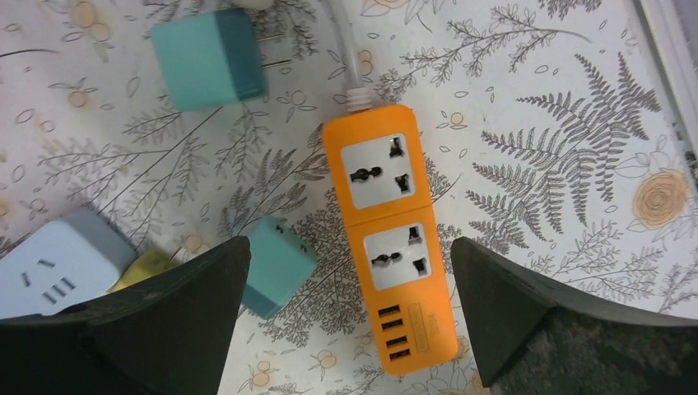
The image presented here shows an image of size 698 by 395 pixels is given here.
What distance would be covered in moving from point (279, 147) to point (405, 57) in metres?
0.089

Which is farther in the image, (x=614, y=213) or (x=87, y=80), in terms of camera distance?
(x=614, y=213)

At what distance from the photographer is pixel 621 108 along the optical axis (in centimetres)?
22.5

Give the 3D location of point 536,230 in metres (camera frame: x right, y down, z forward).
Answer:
(0.124, 0.020, 0.240)

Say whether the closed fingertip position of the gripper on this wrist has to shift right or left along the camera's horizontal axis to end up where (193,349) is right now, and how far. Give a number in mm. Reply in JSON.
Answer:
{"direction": "left", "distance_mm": 43}

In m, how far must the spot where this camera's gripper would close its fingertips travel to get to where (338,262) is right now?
0.082

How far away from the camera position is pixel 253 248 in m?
0.191

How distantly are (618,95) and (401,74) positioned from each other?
0.142 meters

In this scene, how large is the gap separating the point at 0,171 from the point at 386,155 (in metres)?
0.210

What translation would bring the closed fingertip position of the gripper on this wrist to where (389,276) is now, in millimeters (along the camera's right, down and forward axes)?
(22, 23, 51)

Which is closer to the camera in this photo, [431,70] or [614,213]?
[431,70]

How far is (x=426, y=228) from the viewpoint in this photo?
0.195m

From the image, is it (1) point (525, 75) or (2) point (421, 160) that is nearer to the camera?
(2) point (421, 160)

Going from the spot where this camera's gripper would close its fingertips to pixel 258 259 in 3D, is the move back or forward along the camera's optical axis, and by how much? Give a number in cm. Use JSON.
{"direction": "forward", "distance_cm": 4.3}

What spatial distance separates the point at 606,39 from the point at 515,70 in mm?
60

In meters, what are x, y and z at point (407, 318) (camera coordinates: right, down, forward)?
(0.032, 0.068, 0.208)

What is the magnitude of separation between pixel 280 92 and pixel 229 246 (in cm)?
10.5

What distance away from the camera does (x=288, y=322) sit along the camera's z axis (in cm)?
23.4

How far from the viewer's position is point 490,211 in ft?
0.762

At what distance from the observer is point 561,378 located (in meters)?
0.072

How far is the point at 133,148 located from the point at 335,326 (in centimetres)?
16.4

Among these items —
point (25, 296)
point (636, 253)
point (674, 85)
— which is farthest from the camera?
point (636, 253)

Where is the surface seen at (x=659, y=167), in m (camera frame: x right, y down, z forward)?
(0.208, -0.023, 0.239)

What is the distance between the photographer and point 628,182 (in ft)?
0.783

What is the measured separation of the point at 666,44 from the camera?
217 millimetres

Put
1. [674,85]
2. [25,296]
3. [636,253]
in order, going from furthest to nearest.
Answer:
[636,253] → [674,85] → [25,296]

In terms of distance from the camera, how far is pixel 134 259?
204 mm
